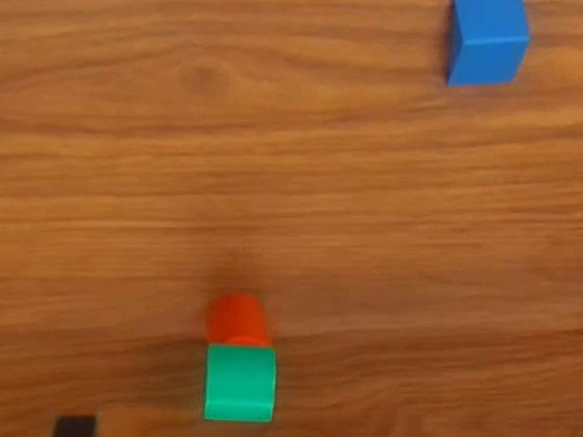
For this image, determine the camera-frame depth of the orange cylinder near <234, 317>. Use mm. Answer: ~427 mm
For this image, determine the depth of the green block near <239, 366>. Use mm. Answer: ~383 mm
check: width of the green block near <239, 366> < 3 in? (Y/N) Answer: Y
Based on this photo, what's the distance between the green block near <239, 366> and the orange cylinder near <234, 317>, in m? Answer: ~0.050 m
